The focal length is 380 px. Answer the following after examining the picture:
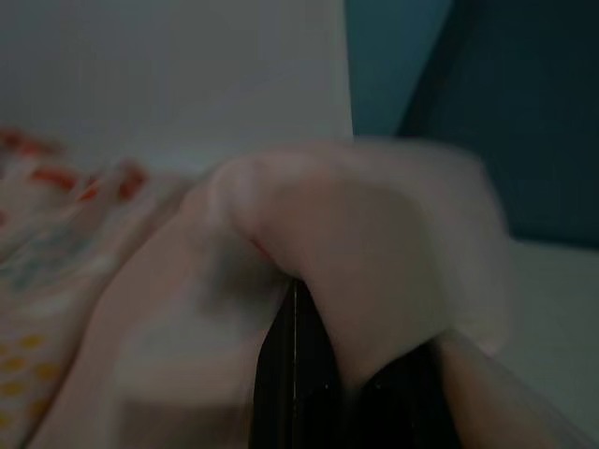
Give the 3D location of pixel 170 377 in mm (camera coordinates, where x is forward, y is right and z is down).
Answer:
(93, -32, 39)

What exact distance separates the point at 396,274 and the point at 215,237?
59 mm

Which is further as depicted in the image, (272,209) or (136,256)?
(136,256)

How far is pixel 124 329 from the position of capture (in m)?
0.111

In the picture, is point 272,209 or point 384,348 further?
point 272,209

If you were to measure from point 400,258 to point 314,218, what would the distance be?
0.078ft

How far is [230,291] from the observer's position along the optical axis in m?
0.104

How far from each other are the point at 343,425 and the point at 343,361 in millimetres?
10

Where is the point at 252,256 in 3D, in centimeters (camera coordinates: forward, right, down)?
(10.6, -1.3, 1.0)

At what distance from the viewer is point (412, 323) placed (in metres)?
0.068

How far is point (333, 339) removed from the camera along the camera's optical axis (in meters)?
0.070

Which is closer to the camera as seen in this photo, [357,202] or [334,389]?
[334,389]

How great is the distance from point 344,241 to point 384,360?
25mm

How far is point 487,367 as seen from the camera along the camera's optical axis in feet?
0.213

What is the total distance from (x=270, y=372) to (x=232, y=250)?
4.5cm

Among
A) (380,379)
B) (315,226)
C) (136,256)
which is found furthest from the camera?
(136,256)

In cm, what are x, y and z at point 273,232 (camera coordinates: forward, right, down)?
(10.0, -0.7, 0.3)

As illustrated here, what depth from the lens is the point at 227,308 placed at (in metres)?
0.101

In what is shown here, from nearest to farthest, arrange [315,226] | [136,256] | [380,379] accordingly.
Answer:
1. [380,379]
2. [315,226]
3. [136,256]

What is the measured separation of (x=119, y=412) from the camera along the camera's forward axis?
9.3cm

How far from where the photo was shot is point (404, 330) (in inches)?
2.66

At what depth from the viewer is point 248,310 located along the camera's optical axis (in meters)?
0.098

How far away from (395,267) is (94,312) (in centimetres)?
10.3
